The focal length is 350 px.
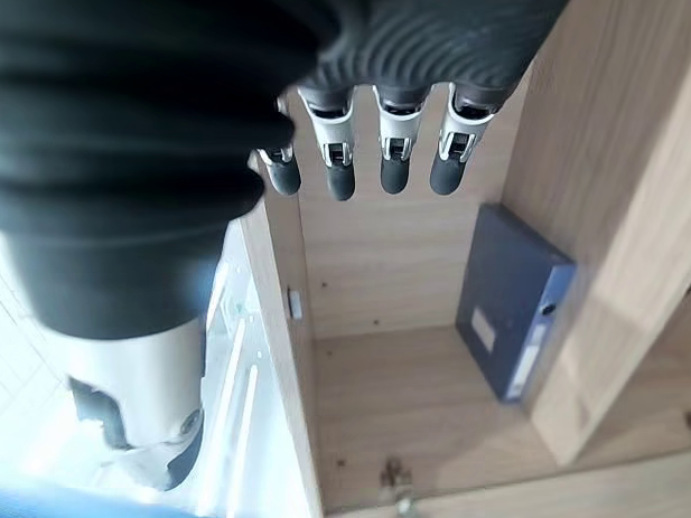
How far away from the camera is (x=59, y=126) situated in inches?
1.65

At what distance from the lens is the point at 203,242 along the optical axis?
0.203ft

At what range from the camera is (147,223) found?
0.05 meters

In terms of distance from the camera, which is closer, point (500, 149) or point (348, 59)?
point (348, 59)

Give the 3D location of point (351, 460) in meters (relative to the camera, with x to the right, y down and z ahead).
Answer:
(0.007, 0.297, 0.519)

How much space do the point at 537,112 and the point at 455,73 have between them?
538 millimetres

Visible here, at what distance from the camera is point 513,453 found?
1.775 ft

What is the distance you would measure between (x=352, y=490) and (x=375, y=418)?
11.4cm

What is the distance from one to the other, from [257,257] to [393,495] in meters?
0.42

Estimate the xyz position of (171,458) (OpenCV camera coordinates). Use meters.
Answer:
(-0.032, 0.037, 0.063)

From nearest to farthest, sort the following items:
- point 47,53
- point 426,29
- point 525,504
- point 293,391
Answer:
point 47,53, point 426,29, point 293,391, point 525,504

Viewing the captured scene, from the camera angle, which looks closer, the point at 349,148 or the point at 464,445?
the point at 349,148

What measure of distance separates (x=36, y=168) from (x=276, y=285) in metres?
0.23

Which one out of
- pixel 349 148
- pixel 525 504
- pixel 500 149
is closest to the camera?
pixel 349 148

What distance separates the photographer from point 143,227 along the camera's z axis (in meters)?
0.05

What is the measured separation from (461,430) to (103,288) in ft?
2.04

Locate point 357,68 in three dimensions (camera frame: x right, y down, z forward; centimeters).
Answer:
(0.3, -4.5, 8.6)

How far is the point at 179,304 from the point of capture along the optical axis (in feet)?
0.19

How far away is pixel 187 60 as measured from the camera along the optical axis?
0.158 feet

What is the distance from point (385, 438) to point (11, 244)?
58.5 cm

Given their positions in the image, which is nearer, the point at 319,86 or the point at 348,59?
the point at 348,59

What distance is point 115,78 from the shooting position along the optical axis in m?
0.04

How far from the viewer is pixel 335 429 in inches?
21.97
